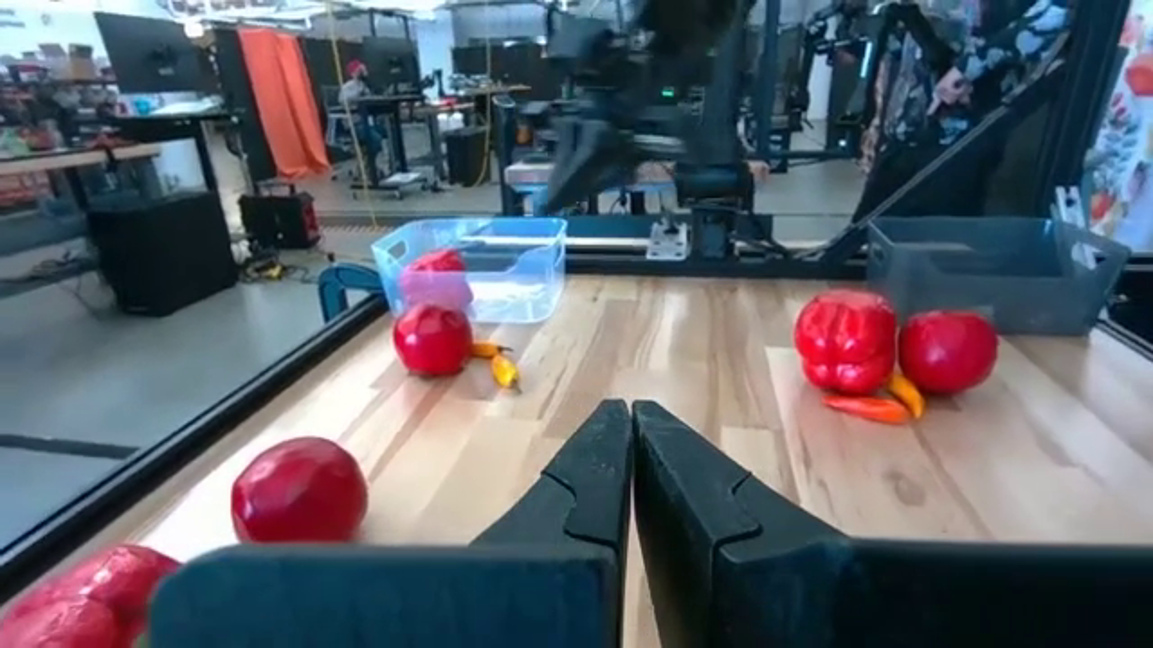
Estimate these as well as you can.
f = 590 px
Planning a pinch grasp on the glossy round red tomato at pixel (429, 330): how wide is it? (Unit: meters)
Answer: 0.065 meters
